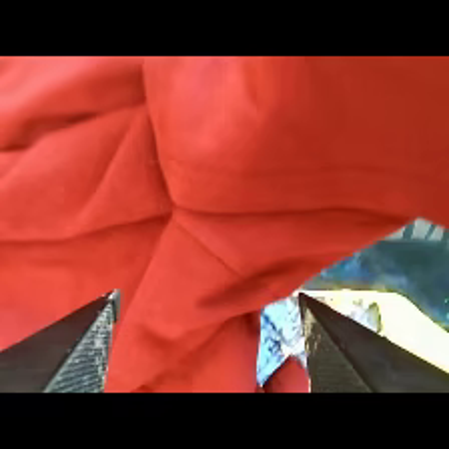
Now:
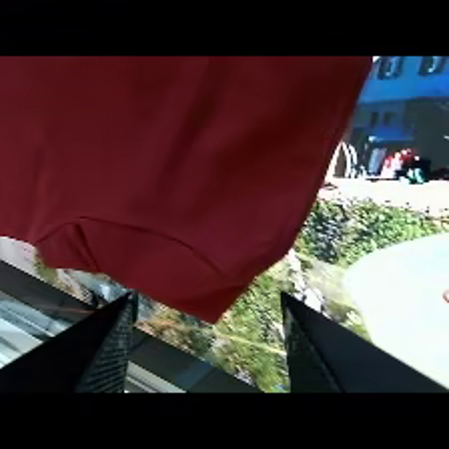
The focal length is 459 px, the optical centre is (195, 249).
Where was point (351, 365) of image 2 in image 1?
on the gripper
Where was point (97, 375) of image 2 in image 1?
on the gripper
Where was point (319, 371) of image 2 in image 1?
on the gripper
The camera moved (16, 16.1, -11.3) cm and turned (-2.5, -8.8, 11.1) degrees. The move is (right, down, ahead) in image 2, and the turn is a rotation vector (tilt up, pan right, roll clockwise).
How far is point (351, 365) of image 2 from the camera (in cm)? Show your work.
Match in image 1: it moves with the camera, so can't triangulate
Depth by eye ≈ 11.0 cm
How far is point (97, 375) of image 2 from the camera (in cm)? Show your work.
Match in image 1: it moves with the camera, so can't triangulate
Depth by eye ≈ 12.5 cm
